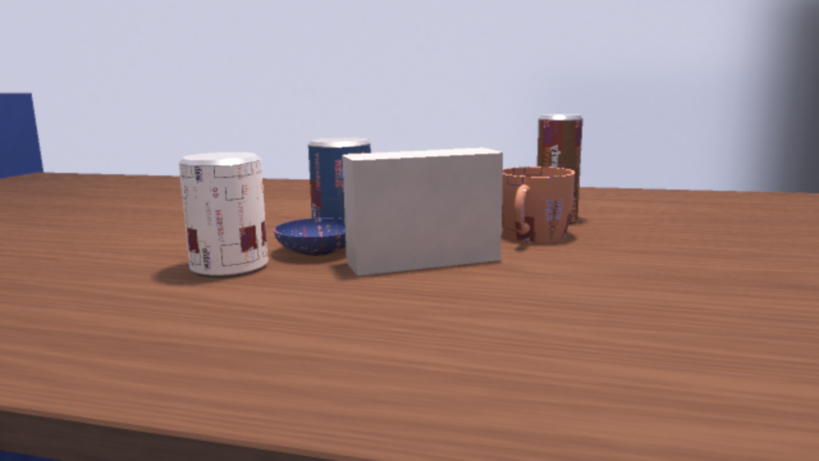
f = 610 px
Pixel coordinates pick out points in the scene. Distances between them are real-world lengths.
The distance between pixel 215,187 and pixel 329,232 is 0.169 m.
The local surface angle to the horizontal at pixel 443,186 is 90°.
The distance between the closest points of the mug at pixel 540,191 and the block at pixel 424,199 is 0.029 m.
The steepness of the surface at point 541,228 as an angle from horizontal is 80°.
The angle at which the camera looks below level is 14°.
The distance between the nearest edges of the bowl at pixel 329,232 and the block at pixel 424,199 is 0.009 m.
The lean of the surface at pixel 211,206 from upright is 0°.
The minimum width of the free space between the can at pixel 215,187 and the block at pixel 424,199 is 0.078 m.
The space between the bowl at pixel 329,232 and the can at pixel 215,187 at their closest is 0.015 m.
